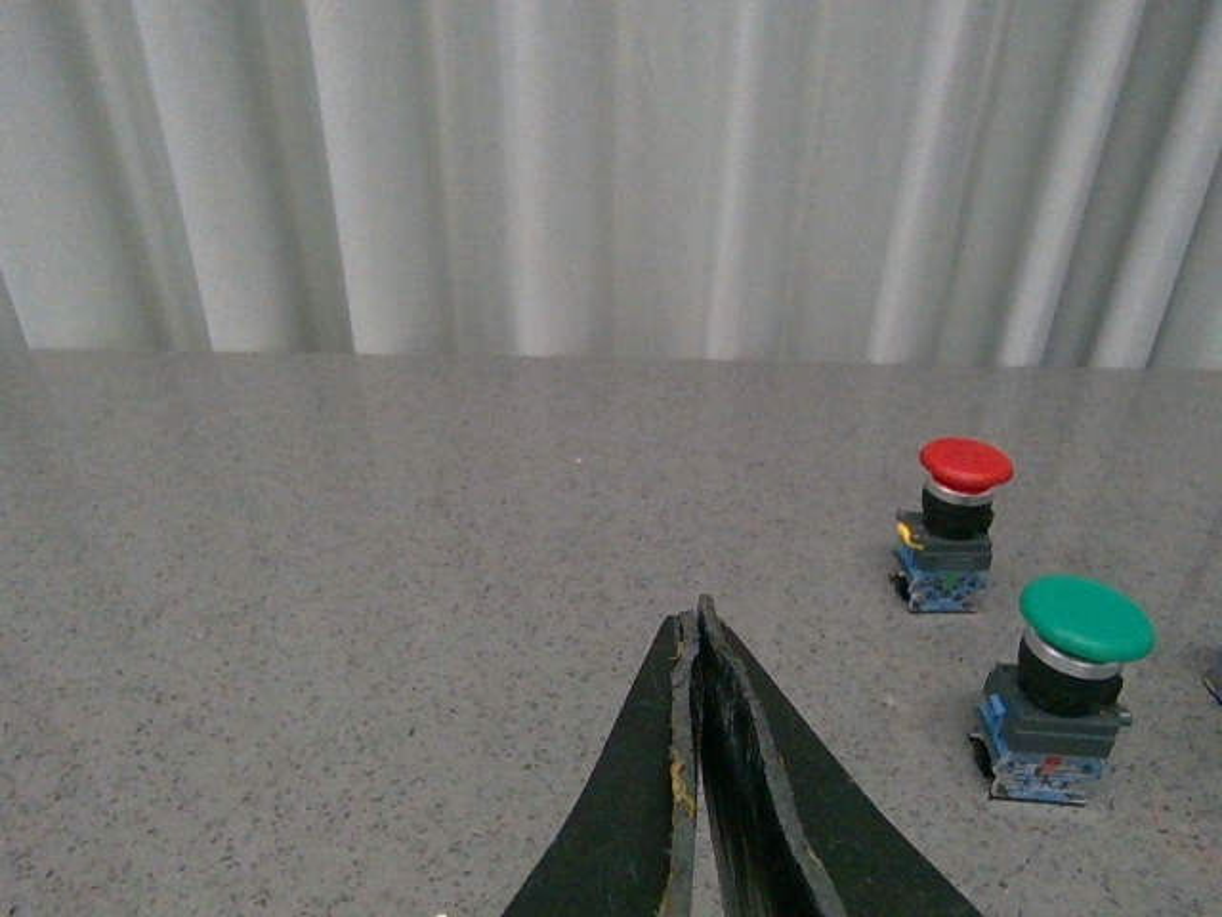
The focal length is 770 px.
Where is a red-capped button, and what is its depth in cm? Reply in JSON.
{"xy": [969, 467], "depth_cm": 32.5}
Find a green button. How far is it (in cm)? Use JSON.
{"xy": [1079, 616], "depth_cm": 24.0}
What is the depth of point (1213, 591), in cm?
37.5
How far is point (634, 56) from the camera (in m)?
0.572
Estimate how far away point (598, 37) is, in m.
0.567
